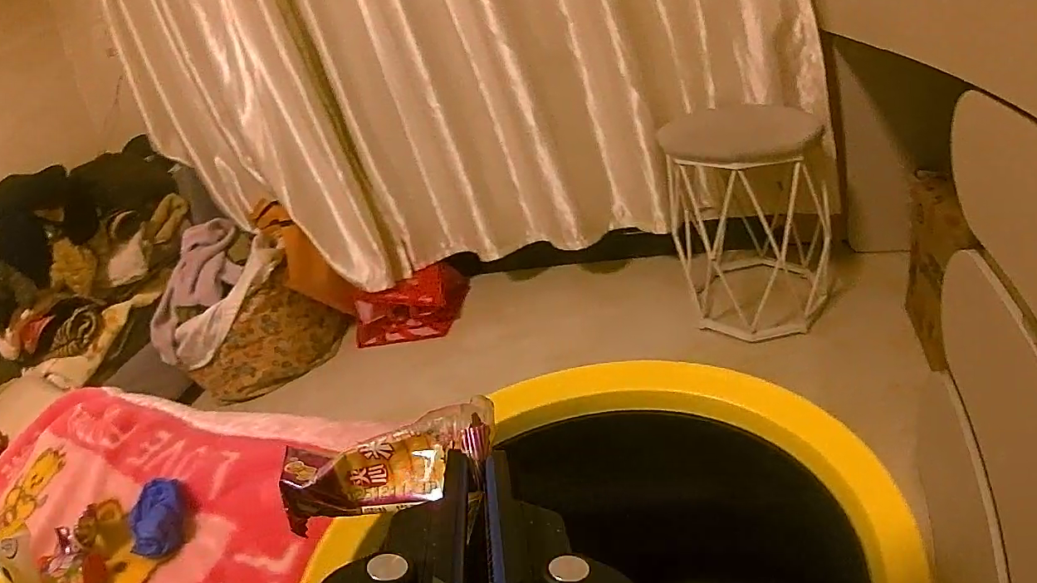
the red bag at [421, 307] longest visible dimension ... 343 mm
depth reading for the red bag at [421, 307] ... 1505 mm
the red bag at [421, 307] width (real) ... 189 mm
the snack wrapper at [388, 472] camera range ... 142 mm
